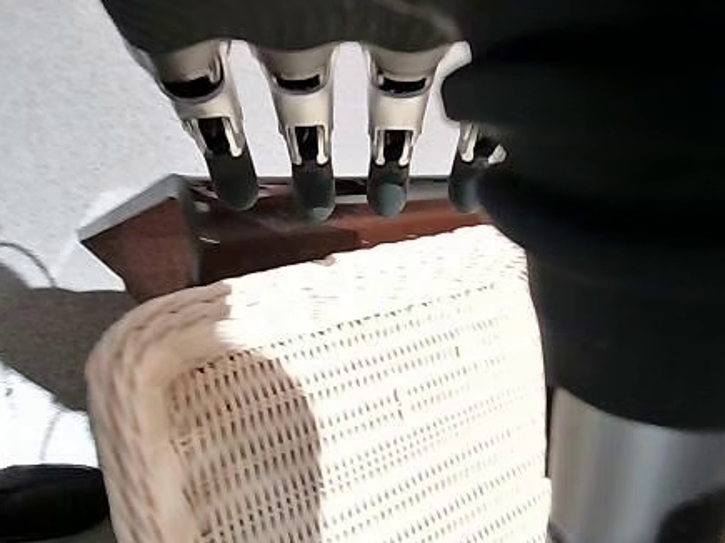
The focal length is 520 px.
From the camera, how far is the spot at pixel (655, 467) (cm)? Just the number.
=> 6.2
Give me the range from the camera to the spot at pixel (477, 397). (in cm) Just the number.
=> 34.8
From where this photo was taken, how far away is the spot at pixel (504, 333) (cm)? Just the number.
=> 37.4
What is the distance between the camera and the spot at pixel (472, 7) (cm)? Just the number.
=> 5.9
